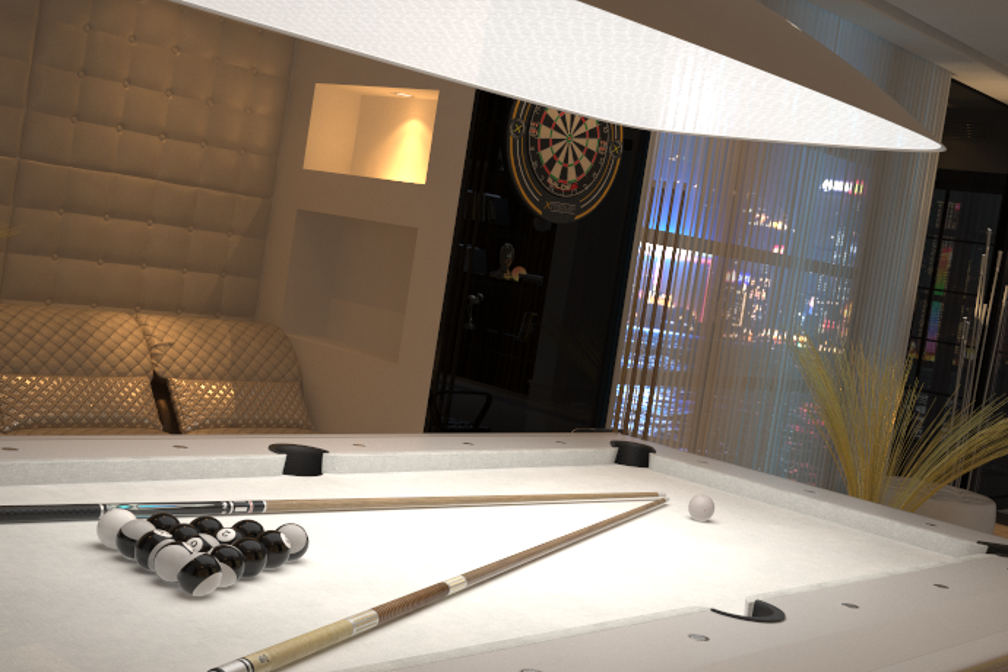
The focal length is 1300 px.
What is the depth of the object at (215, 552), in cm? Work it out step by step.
Edge pixels: (97, 534), (305, 552)
Real span ≈ 29.9 cm
Span in the image = √((305 - 97)² + (552 - 534)²) = 209 px
Depth = focal length · real span / span in the image = 1300 · 29.9 / 209 = 186.0 cm
